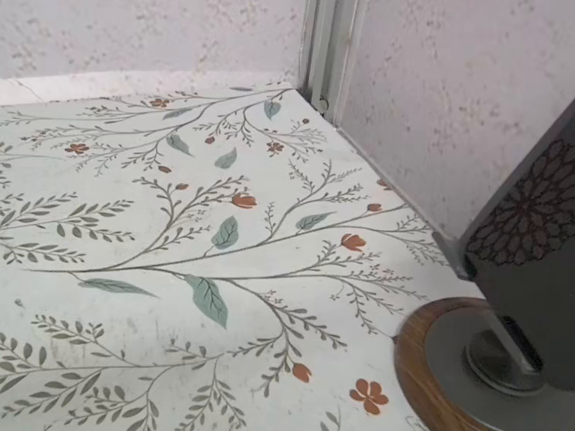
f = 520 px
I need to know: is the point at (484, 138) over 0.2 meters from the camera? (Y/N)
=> Y.
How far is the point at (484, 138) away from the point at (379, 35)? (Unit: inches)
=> Around 5.6 inches, point to point.
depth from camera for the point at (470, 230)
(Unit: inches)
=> It's about 8.7 inches away.
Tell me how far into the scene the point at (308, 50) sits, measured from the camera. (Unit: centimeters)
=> It's 52.4 centimeters away.
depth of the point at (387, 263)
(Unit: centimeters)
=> Depth: 30.2 centimeters.
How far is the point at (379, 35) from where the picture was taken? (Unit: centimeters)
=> 46.6 centimeters, roughly.
